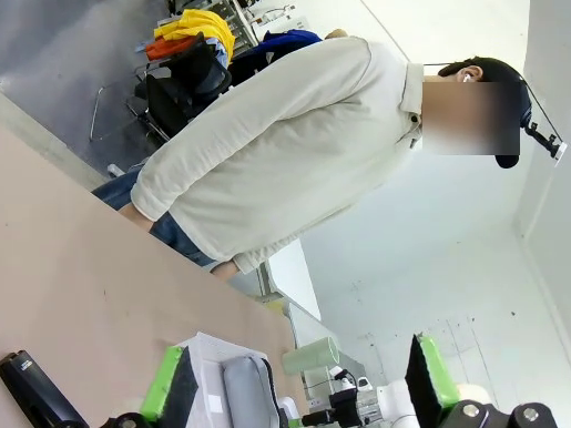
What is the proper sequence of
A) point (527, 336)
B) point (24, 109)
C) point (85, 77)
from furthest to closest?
1. point (527, 336)
2. point (85, 77)
3. point (24, 109)

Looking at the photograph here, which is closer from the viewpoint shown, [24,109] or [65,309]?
[65,309]

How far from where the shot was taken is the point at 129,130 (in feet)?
7.779

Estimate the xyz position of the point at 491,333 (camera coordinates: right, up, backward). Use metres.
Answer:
(1.654, -0.924, -2.814)

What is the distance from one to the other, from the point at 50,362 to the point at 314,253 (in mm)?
2761

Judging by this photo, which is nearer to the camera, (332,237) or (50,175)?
(50,175)

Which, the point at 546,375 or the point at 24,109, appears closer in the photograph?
the point at 24,109

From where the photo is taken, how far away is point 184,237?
2.988ft

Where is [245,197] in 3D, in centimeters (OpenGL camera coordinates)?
(-8.5, 3.5, -84.7)

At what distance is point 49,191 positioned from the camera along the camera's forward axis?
0.529m

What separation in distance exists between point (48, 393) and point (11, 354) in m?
0.062

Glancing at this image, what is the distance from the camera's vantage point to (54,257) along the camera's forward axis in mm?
491

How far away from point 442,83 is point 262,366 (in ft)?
2.315

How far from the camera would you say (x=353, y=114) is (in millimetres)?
776

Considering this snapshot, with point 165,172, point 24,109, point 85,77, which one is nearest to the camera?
point 165,172

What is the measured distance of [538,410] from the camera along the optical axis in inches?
3.25

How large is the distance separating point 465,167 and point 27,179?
276.7 centimetres

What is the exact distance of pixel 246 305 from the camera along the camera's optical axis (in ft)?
3.522

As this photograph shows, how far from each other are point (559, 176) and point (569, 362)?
1.474 meters

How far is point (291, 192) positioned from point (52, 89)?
163.3 centimetres

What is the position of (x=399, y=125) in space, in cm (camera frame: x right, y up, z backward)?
(24.5, 19.2, -82.7)

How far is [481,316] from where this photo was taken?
2.891 meters

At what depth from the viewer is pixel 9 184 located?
453 millimetres
